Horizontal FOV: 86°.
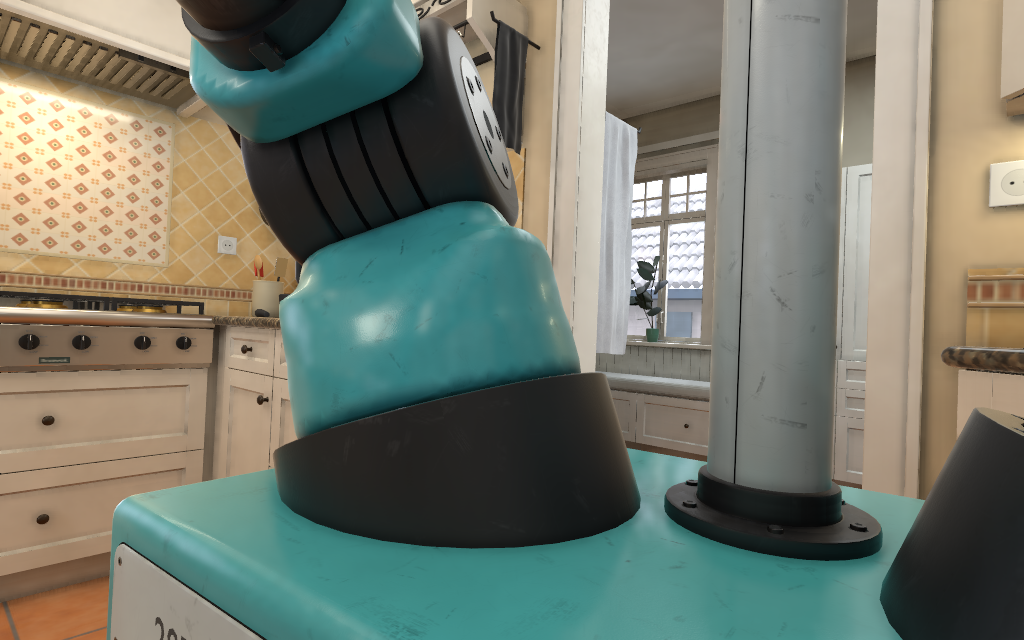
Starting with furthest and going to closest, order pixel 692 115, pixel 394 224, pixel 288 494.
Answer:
1. pixel 692 115
2. pixel 394 224
3. pixel 288 494

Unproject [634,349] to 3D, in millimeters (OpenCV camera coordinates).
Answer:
(1014, 244, 4585)

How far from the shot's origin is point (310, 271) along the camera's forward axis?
29.9 cm

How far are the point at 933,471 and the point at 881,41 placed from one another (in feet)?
2.967

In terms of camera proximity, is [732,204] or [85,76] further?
[85,76]

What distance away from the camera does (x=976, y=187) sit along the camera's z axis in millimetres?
1083

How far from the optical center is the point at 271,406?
173.9cm

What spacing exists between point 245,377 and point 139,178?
46.98 inches

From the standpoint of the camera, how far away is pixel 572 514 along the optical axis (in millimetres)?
224

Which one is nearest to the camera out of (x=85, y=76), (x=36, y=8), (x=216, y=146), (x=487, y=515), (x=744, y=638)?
(x=744, y=638)

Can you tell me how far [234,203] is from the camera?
269.5 centimetres

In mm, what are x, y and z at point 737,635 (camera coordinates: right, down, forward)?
(63, 88, 155)

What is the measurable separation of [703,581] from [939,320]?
1222mm

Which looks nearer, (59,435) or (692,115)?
(59,435)

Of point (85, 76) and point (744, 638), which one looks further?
point (85, 76)

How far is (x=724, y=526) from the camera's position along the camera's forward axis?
0.225m

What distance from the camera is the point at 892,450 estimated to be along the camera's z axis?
3.755 ft

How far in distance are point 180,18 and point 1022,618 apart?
2563 mm

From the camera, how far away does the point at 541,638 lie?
0.491ft

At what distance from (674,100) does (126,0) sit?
3.615 meters

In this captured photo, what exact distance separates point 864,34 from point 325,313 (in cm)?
410.4

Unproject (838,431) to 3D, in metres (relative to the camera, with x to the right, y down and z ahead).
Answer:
(1.886, 0.644, 3.201)

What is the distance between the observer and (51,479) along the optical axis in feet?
5.658
